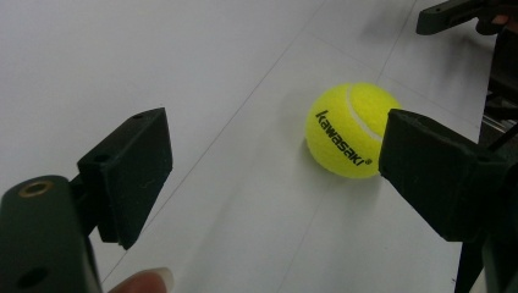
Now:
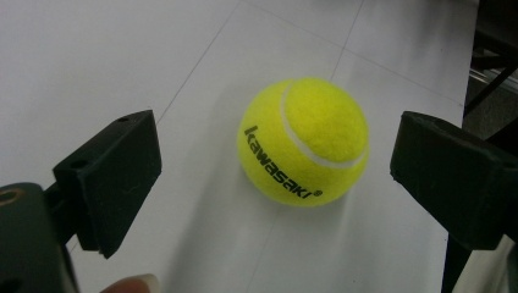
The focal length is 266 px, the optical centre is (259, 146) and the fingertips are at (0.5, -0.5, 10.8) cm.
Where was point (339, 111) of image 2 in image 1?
[388, 104]
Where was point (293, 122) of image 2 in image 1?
[356, 108]
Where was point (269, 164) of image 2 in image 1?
[335, 136]
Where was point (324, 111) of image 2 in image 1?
[378, 102]
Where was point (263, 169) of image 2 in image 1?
[330, 140]
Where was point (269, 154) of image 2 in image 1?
[336, 129]
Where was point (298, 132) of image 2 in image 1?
[359, 114]
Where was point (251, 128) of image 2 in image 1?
[321, 112]
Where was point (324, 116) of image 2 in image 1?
[378, 105]
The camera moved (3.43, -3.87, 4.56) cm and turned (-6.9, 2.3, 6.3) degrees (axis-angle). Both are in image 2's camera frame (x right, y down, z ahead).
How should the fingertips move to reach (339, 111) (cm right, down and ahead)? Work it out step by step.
Match in image 1: (388, 104)
Lens distortion: small
Corrected for the turn = (388, 104) rotated by (6.9, -2.3, -6.3) degrees = (371, 58)
Shift in y = 58 − 111 = -53 px
Pixels from centre = 58 − 146 = -88 px
Depth = (focal length × move down − pixels from centre × move ahead) ÷ shift = (266 × (-3.87) − (-88) × 4.56) ÷ (-53) = (-1029.42 − (-401.28)) ÷ (-53) = -628.14 ÷ (-53) = 11.9 cm
Right of the camera = (x − centre x) × depth ÷ focal length = (339 − 259) × 11.9 ÷ 266 = 3.6 cm
Down from the camera = (y − centre y) × depth ÷ focal length = (111 − 146) × 11.9 ÷ 266 = -1.6 cm
Offset = (right, down, depth) − fingertips = (3.6, -1.6, 11.9) − (0.5, -0.5, 10.8) = (3.1, -1.1, 1.1) cm
Would the fingertips close on that exact spot? maybe
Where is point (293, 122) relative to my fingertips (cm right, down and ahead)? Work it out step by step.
Match in image 1: (356, 108)
Lens distortion: small
Corrected for the turn = (356, 108) rotated by (6.9, -2.3, -6.3) degrees = (340, 65)
Shift in y = 65 − 122 = -57 px
Pixels from centre = 65 − 146 = -81 px
Depth = (focal length × move down − pixels from centre × move ahead) ÷ shift = (266 × (-3.87) − (-81) × 4.56) ÷ (-57) = (-1029.42 − (-369.36)) ÷ (-57) = -660.06 ÷ (-57) = 11.6 cm
Right of the camera = (x − centre x) × depth ÷ focal length = (293 − 259) × 11.6 ÷ 266 = 1.5 cm
Down from the camera = (y − centre y) × depth ÷ focal length = (122 − 146) × 11.6 ÷ 266 = -1.0 cm
Offset = (right, down, depth) − fingertips = (1.5, -1.0, 11.6) − (0.5, -0.5, 10.8) = (1.0, -0.5, 0.8) cm
Would the fingertips close on that exact spot? maybe
